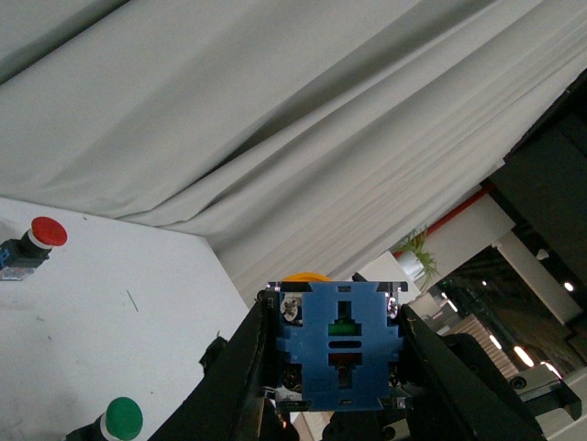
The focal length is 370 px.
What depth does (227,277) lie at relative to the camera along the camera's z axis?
3.082 feet

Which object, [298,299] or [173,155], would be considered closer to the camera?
[298,299]

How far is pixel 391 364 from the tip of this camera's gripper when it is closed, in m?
0.024

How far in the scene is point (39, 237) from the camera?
37.3 centimetres

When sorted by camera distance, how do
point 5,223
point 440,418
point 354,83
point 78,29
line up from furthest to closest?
1. point 354,83
2. point 5,223
3. point 78,29
4. point 440,418

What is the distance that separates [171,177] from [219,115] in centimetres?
14.2

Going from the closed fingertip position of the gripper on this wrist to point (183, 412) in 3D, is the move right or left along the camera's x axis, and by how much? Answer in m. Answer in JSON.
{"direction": "left", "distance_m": 0.028}

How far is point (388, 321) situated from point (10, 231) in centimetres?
50.7

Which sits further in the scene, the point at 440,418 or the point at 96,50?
the point at 96,50

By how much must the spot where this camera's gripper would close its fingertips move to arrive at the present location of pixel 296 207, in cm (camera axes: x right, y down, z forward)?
(-0.2, -6.9, 84.2)

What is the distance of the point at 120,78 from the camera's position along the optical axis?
37.7 cm

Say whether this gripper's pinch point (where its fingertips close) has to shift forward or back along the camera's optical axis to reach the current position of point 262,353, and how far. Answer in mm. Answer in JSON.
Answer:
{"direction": "back", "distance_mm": 24}

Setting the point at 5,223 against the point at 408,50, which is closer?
the point at 5,223

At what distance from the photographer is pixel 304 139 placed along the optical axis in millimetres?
724

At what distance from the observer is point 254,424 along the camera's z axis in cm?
7.4

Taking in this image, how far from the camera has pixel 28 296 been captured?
40.5 cm

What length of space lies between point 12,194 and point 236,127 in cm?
30.9

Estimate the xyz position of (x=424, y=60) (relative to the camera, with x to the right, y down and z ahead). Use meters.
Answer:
(0.241, -0.306, 0.672)

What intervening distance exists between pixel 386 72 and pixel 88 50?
478mm

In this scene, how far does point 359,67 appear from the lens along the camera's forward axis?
62.4 cm

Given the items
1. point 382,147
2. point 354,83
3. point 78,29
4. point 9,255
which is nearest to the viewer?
point 78,29

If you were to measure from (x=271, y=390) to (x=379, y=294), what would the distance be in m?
0.035

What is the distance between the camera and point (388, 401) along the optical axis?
0.085m

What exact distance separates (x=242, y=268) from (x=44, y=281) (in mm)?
583

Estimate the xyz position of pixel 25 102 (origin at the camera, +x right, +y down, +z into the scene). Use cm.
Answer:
(-25.4, -11.6, 34.2)

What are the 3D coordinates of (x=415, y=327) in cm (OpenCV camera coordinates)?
(2.9, 2.4, 8.6)

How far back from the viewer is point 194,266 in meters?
0.814
